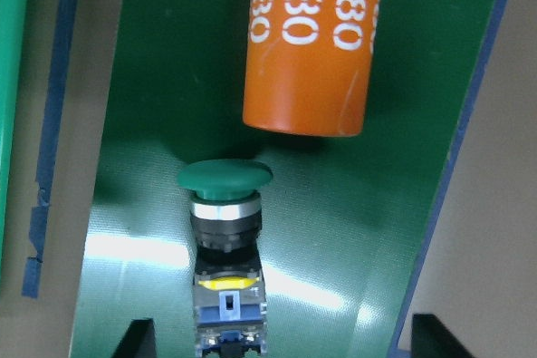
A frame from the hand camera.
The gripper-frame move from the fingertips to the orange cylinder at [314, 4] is 0.9 cm right, 11.3 cm up and 1.5 cm back.
